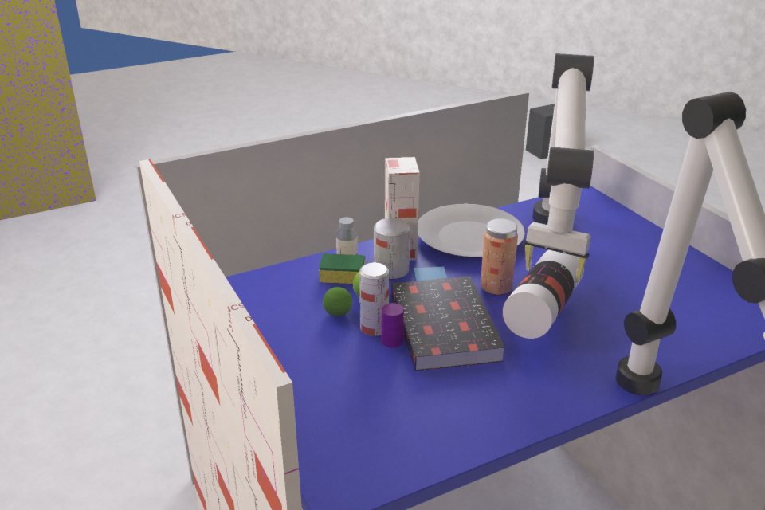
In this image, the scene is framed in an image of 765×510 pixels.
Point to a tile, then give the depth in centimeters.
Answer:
[429,273], 164.8 centimeters

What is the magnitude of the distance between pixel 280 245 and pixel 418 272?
516mm

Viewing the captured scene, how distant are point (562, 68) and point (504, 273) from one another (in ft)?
1.378

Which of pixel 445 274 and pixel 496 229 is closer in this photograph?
pixel 496 229

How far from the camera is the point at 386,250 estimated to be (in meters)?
1.595

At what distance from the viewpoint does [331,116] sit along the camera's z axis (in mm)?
4757

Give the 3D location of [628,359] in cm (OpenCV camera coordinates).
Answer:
(42.3, 18.0, 135.6)

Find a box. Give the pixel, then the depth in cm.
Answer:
[403, 195], 161.6 cm

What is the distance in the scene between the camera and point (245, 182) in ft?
6.243

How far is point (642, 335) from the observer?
127.0 cm

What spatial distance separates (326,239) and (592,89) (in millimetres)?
3274

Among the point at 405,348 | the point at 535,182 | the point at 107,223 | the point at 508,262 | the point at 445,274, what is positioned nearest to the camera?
the point at 405,348

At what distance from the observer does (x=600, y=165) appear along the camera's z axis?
196.2cm

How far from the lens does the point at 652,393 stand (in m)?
1.327

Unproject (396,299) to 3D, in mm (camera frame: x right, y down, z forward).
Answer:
(27, 85, 1519)

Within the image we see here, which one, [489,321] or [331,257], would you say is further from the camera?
[331,257]

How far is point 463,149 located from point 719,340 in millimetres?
930

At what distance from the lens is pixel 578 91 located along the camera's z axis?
4.926 ft

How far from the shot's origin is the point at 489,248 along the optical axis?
153.4 cm
